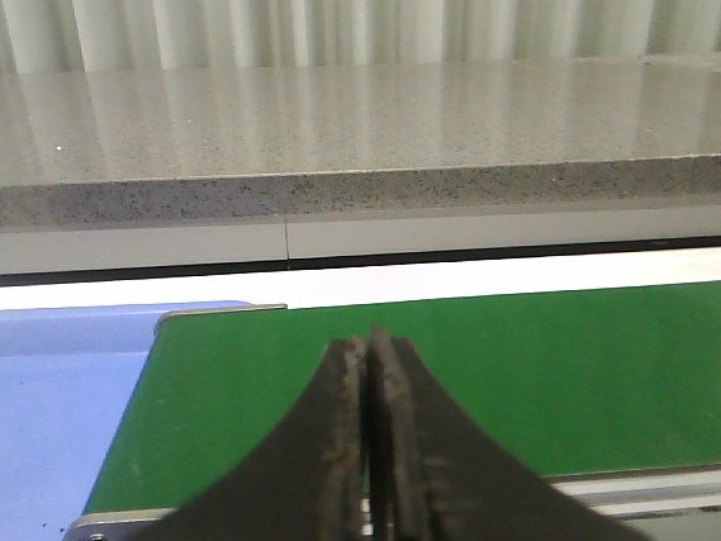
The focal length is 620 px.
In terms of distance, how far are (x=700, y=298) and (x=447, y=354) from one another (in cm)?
16.7

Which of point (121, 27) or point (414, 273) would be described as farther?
point (121, 27)

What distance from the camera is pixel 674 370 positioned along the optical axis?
1.051 ft

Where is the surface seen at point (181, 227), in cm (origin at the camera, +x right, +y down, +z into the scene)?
(-16.2, -3.9, 56.6)

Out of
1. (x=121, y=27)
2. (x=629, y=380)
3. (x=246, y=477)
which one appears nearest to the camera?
(x=246, y=477)

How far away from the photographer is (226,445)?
28.6 cm

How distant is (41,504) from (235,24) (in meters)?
0.87

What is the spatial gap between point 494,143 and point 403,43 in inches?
20.02

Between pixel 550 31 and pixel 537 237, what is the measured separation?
582 millimetres

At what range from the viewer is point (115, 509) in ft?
0.83

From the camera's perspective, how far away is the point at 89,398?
421 mm

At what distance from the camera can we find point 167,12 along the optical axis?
1014 millimetres

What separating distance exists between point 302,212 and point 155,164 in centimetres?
14.7

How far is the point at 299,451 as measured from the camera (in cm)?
7.9

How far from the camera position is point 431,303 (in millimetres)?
388

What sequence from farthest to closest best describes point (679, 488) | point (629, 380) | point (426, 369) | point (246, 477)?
point (629, 380)
point (679, 488)
point (426, 369)
point (246, 477)

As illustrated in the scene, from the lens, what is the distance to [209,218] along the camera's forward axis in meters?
0.56

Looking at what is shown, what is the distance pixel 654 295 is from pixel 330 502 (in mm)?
369

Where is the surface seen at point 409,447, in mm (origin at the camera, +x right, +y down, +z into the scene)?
(6, 23, 81)

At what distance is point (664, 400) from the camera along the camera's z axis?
11.80 inches

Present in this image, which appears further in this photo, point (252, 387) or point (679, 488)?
point (252, 387)

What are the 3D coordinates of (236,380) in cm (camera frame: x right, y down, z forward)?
(-6.4, 5.7, 32.7)

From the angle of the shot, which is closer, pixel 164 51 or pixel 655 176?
pixel 655 176
